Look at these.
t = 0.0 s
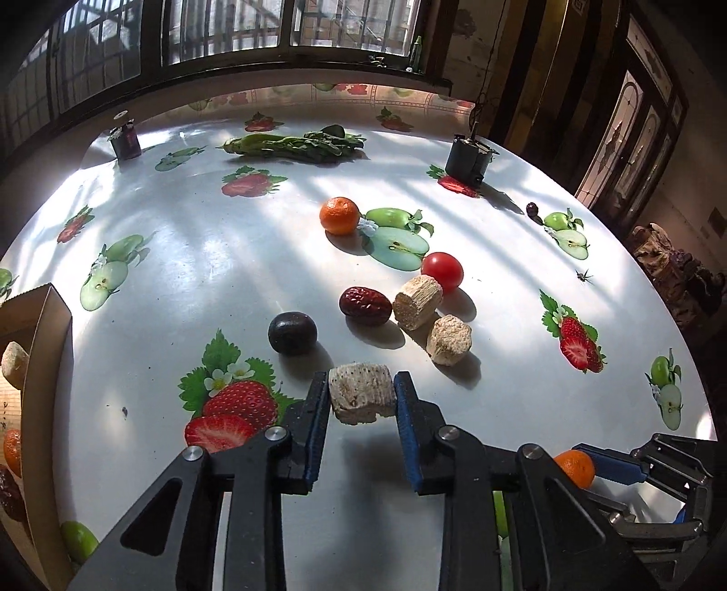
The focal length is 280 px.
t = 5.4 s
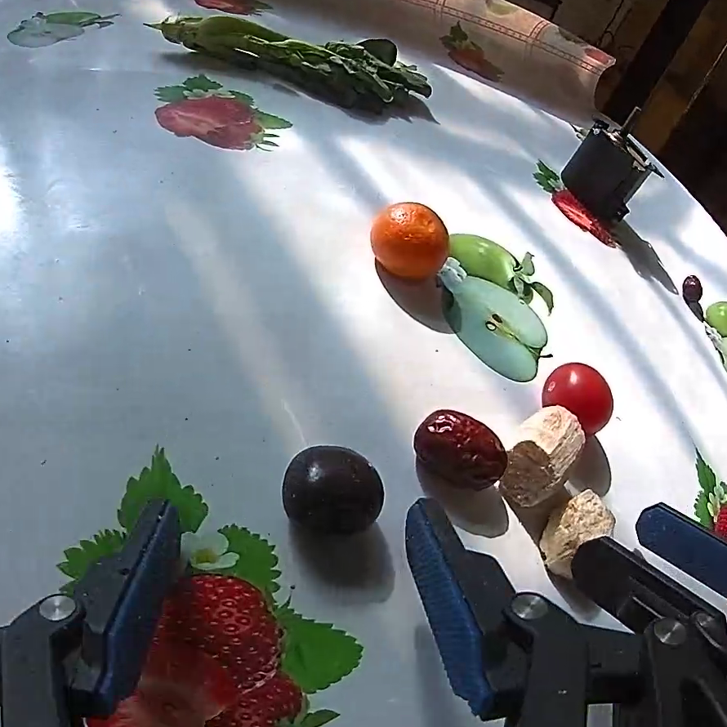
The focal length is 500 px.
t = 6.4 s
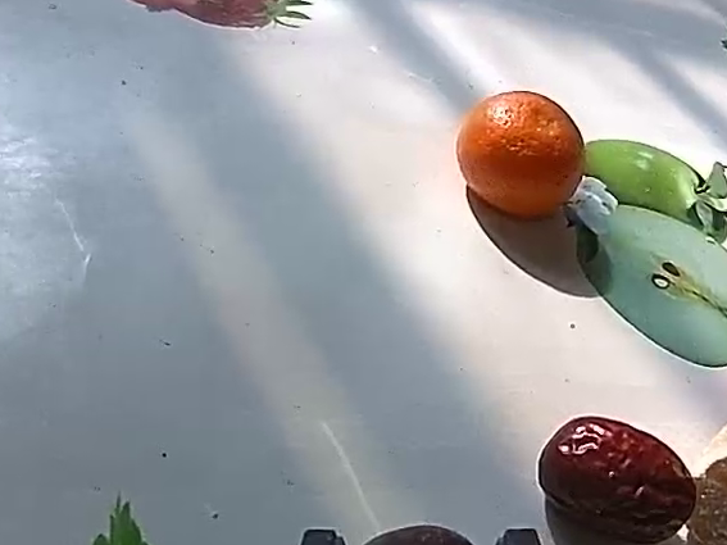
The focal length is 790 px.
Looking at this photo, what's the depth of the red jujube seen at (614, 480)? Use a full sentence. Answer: The range from the camera to the red jujube seen at (614, 480) is 144mm.
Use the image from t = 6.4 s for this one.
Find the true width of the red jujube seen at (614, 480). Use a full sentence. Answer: Width-wise, the red jujube seen at (614, 480) comes in at 22mm.
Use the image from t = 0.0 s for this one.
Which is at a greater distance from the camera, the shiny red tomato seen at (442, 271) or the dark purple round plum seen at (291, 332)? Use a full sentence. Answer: Of the shiny red tomato seen at (442, 271) and the dark purple round plum seen at (291, 332), the camera is farther from the shiny red tomato.
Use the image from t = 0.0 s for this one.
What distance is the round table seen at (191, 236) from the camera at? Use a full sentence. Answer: The round table seen at (191, 236) is at a depth of 210mm.
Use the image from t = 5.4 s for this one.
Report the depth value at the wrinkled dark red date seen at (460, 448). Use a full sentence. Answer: The camera sees the wrinkled dark red date seen at (460, 448) at a depth of 148mm.
